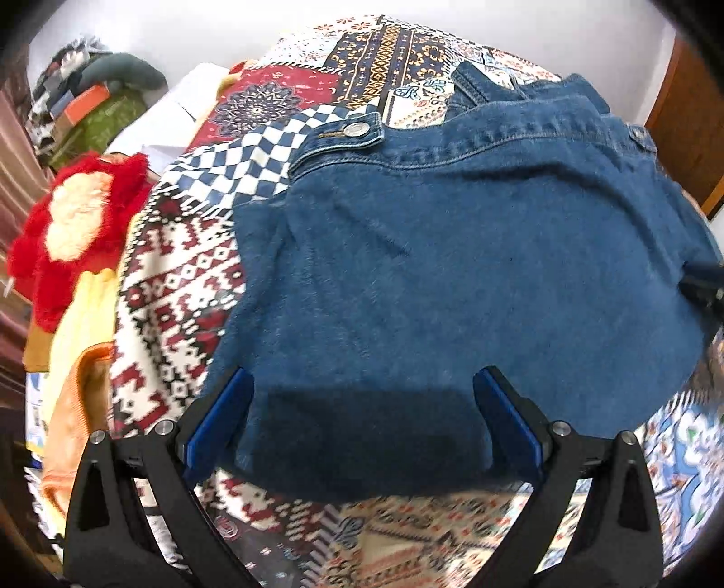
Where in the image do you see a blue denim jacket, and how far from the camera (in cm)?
[452,253], 14.2 cm

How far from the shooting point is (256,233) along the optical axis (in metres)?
0.17

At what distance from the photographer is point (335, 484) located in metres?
0.12

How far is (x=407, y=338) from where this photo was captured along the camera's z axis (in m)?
0.13

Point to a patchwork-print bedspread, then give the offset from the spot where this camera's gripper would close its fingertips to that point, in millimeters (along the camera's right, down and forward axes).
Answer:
(180, 281), offset (-128, -42, 35)

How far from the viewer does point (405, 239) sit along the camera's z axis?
0.479 feet

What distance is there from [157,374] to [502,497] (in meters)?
0.21

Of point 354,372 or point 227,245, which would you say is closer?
point 354,372

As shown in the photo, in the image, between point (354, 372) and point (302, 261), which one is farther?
point (302, 261)

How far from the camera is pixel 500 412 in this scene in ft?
0.27

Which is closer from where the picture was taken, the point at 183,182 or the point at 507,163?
the point at 507,163

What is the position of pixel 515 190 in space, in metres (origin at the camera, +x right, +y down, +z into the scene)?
(0.094, -0.063, 0.146)

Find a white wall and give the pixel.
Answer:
[226,32]

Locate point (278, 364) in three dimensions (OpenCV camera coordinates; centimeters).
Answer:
(-4.2, 3.6, 12.9)

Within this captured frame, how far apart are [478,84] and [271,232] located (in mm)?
199

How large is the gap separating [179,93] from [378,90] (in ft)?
1.93

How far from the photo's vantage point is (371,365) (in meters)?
0.13

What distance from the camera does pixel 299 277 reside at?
14.7 cm

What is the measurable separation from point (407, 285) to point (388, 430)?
0.07 m

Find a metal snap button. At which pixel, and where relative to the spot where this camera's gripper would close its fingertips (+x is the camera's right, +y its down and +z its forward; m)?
(355, 130), offset (-0.004, -0.138, 0.026)

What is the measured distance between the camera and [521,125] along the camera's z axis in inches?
5.30
